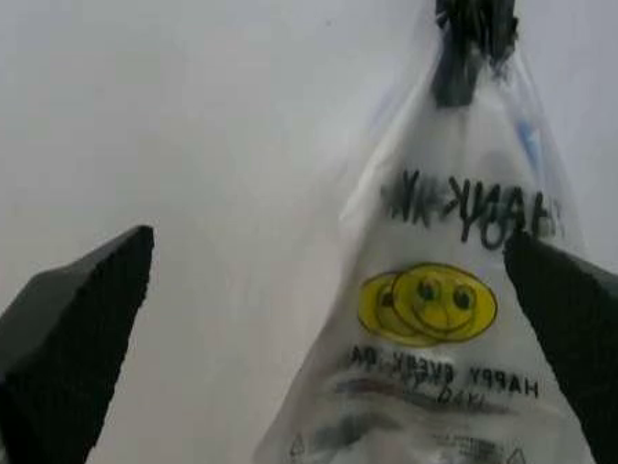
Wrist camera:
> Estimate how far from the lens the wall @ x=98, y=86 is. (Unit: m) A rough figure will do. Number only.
0.39
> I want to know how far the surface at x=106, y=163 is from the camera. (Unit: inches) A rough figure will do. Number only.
16
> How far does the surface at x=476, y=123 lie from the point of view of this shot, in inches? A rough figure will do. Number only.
17
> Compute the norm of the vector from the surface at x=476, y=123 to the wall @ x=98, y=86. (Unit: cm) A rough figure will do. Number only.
35
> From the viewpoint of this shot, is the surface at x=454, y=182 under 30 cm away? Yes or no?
no
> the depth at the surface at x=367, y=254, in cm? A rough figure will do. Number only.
45
